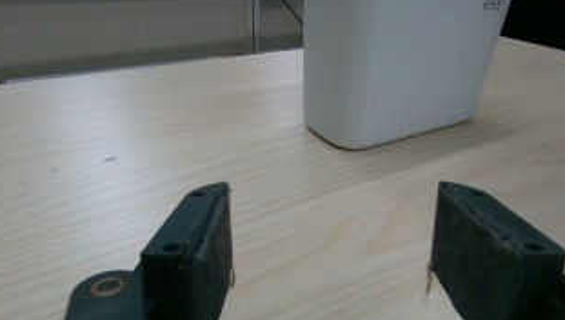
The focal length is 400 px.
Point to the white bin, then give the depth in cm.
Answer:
(402, 50), 24.8 cm

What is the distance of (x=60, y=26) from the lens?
130.0cm

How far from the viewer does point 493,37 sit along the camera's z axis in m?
0.284

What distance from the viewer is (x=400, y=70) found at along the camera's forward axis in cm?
25.6

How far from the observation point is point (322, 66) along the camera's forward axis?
267mm

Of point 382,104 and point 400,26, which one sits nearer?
point 400,26

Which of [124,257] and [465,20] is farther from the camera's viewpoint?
[465,20]

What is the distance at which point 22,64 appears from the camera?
1.293 m

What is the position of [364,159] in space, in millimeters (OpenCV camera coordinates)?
(57, 0, 270)

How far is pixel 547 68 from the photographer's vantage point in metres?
0.489

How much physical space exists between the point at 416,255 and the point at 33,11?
1426mm

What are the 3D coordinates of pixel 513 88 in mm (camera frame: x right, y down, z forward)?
(248, -77, 414)

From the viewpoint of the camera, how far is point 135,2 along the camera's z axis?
137.7cm

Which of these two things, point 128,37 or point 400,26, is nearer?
point 400,26

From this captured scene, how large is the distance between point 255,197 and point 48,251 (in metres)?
0.105

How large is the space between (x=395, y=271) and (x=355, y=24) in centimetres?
14.3

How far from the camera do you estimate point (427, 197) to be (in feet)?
0.761

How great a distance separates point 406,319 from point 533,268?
3.98 inches
